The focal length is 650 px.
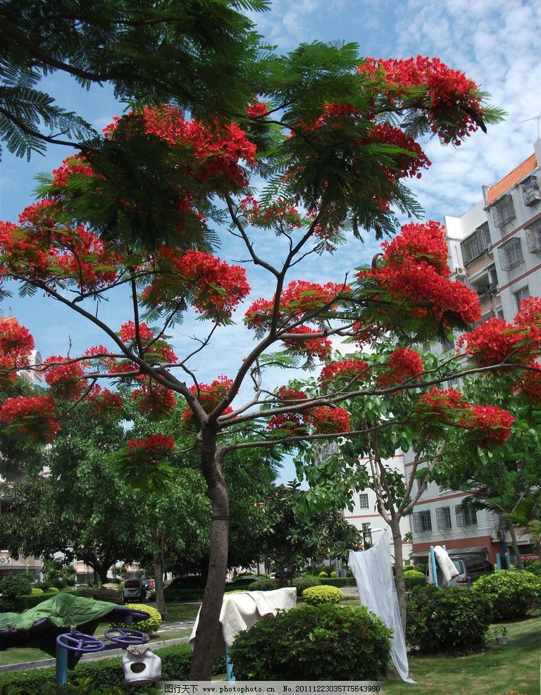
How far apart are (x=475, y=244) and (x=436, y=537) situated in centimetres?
1821

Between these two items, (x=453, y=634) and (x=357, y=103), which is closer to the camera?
(x=357, y=103)

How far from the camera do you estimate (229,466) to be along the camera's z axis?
23453mm

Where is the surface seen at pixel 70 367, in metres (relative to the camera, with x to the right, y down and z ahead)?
(-2.69, 0.27, 8.77)

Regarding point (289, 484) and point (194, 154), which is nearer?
point (194, 154)

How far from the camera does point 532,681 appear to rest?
360 inches

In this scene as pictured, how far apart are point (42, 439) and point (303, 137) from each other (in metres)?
5.57

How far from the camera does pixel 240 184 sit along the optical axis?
19.3ft

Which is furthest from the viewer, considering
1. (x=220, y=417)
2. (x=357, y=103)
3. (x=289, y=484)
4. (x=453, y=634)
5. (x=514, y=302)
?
(x=289, y=484)

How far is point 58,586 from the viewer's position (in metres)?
41.7

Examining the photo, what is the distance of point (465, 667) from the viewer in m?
10.9

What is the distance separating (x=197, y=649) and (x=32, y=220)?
4.59m

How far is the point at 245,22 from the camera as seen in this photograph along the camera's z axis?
11.8 ft

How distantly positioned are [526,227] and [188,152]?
2896 cm

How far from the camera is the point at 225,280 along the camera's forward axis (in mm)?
7227

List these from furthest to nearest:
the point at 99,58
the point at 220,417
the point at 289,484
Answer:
the point at 289,484, the point at 220,417, the point at 99,58

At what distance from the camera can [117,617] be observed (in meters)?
10.2

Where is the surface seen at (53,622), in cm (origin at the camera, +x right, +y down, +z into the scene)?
(-295, 375, 887)

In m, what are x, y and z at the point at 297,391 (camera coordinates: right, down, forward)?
(0.38, 0.62, 9.23)

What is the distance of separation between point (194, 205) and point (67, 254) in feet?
6.85

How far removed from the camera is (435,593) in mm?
12859

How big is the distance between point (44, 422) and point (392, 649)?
6.61m

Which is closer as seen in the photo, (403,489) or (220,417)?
(220,417)
